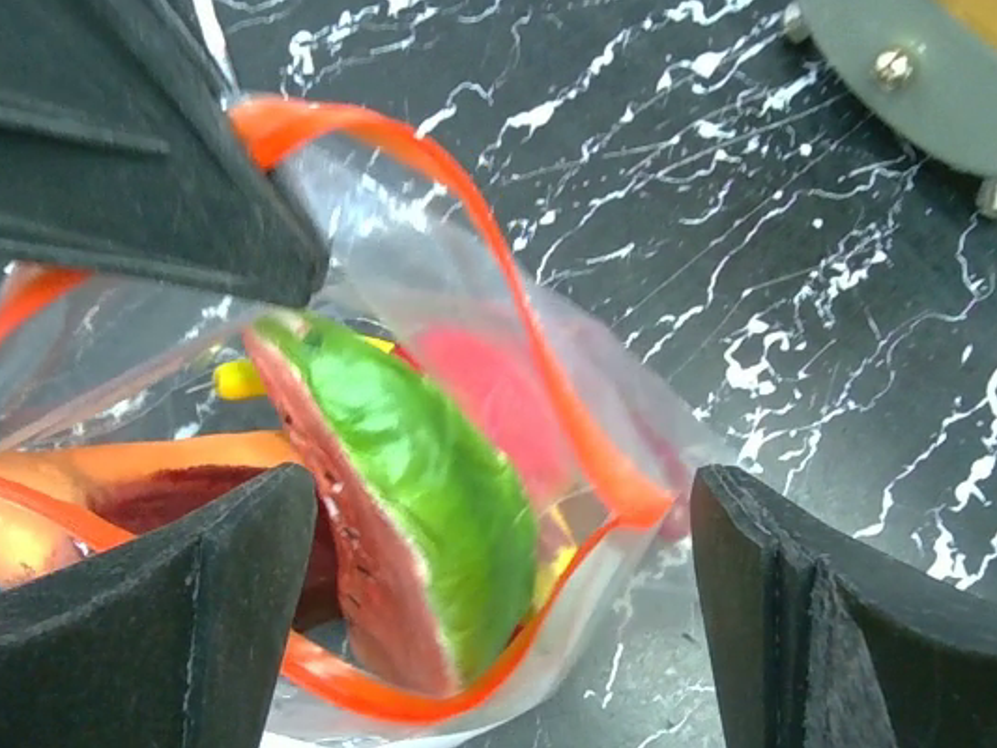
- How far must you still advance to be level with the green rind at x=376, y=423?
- around 15mm
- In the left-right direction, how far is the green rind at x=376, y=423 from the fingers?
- 25mm to the left
